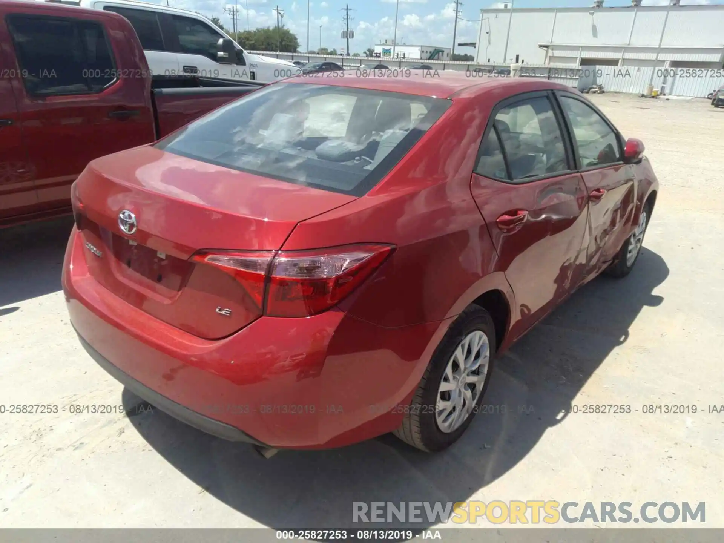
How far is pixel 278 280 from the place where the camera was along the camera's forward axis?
5.86 feet

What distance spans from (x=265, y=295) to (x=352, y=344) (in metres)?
0.34

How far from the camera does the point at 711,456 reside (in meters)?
2.77

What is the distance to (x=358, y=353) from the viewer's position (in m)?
1.90

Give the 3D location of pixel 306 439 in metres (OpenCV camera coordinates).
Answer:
(-0.20, 0.60, 1.93)

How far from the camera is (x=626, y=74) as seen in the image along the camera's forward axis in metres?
51.0

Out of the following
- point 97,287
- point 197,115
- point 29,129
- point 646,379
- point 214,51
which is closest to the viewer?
point 97,287

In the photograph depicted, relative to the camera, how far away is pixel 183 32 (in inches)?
354

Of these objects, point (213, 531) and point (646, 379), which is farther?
point (646, 379)

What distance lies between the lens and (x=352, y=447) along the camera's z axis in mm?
2643

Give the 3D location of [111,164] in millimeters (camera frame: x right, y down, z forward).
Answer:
(-1125, -478, 2439)

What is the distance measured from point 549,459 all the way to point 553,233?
1166 mm

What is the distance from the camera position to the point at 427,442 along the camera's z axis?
7.95ft

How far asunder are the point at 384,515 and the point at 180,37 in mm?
8815

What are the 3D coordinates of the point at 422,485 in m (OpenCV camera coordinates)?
(0.27, 0.96, 2.45)

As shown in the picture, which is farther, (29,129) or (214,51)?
(214,51)

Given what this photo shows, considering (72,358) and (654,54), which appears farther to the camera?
(654,54)

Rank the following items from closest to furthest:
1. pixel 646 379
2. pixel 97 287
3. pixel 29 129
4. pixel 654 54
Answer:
1. pixel 97 287
2. pixel 646 379
3. pixel 29 129
4. pixel 654 54

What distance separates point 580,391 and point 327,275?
212 centimetres

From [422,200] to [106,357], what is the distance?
1.44m

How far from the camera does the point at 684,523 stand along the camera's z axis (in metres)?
2.36

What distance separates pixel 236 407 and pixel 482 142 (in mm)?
1589

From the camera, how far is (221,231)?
186cm
